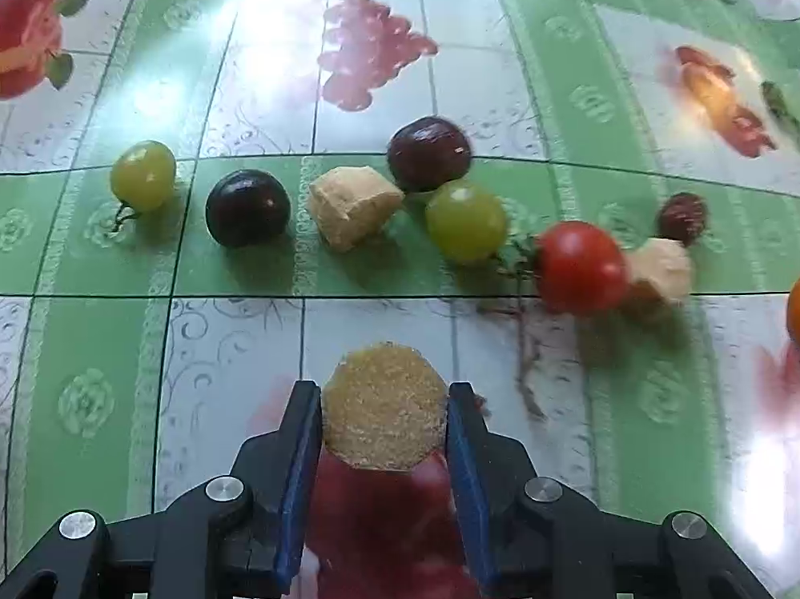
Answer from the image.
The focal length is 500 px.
the green tomato at <464, 216> span across - 0.028 metres
d(the green tomato at <464, 216>, the red tomato at <579, 266>) - 0.040 metres
the red tomato at <579, 266> observed depth - 0.147 metres
